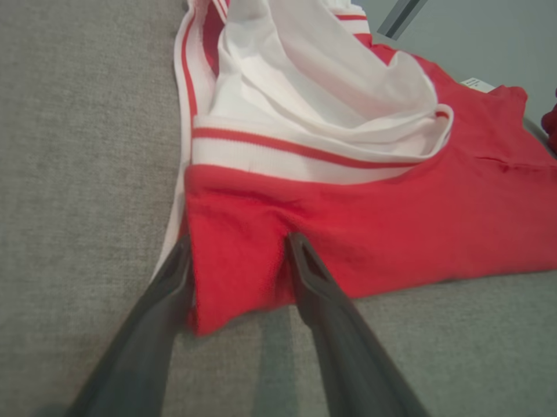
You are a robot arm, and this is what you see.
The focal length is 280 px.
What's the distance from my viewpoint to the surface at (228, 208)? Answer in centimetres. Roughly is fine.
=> 11 cm
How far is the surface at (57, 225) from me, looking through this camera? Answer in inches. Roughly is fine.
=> 3 in
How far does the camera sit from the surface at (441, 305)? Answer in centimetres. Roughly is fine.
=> 14 cm
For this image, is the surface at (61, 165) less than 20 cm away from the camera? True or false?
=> true
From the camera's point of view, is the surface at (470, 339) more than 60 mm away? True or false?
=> true
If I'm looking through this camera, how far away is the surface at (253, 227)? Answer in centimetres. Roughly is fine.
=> 11 cm
